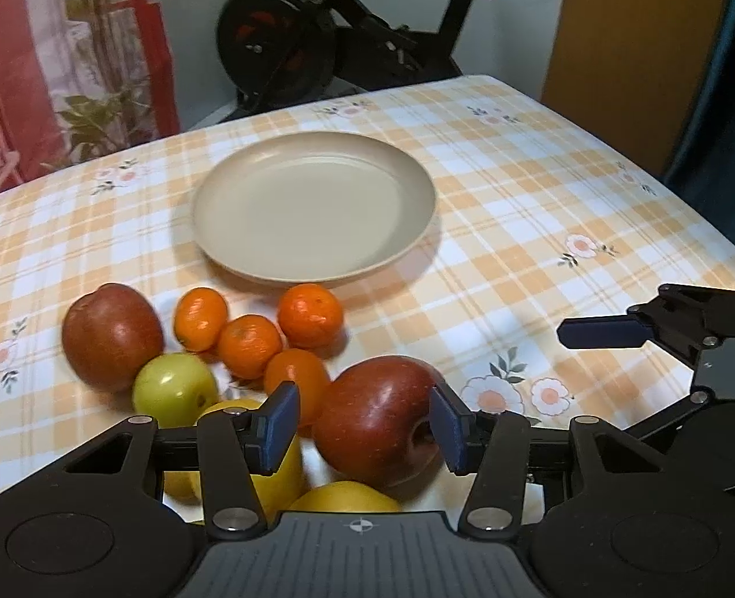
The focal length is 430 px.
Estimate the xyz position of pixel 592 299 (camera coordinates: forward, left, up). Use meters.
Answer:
(0.298, -0.171, -0.001)

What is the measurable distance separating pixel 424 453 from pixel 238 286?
0.606ft

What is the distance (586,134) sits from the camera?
48.2 centimetres

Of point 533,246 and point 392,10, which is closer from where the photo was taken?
point 533,246

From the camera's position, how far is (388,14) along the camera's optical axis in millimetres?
1259

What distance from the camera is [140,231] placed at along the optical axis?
13.19 inches

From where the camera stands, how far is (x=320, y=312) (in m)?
0.249

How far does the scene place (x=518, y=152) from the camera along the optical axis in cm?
43.2

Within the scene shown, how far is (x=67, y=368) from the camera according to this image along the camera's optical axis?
0.796 ft

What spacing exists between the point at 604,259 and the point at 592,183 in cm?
12.3

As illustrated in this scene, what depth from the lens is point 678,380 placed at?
0.249 metres

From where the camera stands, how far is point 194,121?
4.668ft

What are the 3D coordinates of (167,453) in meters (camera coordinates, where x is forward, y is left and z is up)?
(0.089, 0.047, -0.037)

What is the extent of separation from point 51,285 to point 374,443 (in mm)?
301

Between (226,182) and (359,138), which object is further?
(359,138)

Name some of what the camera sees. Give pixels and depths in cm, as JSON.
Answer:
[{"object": "exercise bike", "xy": [349, 14], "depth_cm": 107.2}, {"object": "empty beige plate", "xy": [314, 211], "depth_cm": 34.6}, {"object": "green apple", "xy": [174, 388], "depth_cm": 19.9}]

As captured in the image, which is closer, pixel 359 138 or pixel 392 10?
pixel 359 138

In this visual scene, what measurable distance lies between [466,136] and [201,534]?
1.541 ft
